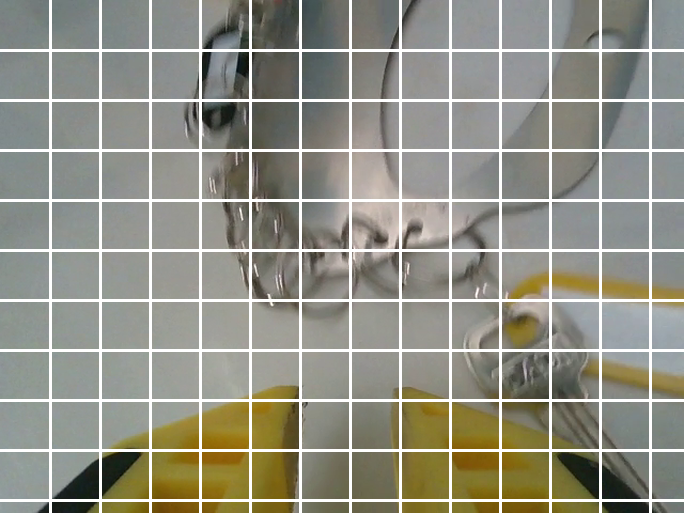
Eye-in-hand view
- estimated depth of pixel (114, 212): 16 cm
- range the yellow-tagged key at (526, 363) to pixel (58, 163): 20 cm
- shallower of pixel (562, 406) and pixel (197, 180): pixel (562, 406)
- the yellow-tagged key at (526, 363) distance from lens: 10 cm
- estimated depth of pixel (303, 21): 15 cm
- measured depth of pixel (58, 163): 18 cm
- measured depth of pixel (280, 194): 13 cm
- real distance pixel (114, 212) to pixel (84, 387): 6 cm
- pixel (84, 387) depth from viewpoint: 14 cm
